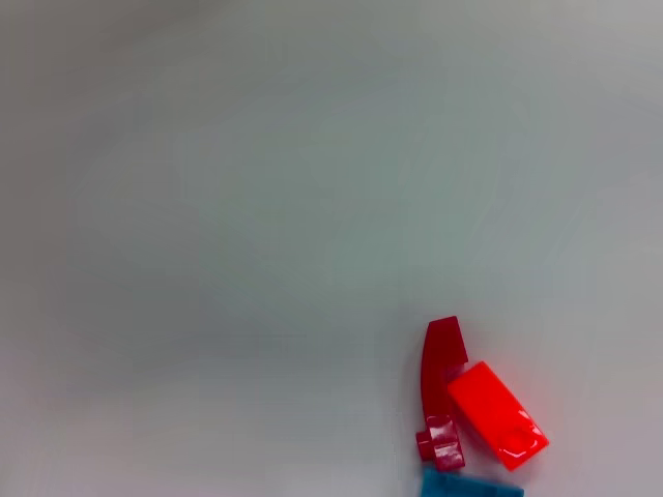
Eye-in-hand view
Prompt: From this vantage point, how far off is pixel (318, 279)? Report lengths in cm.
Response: 23.3 cm.

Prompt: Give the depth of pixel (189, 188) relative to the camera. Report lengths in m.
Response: 0.248 m.

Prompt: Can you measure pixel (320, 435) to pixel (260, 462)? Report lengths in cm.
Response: 2.3 cm.

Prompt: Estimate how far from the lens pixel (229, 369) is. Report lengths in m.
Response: 0.230 m.

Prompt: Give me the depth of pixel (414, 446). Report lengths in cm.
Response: 21.7 cm.

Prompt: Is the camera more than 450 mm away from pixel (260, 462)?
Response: No.

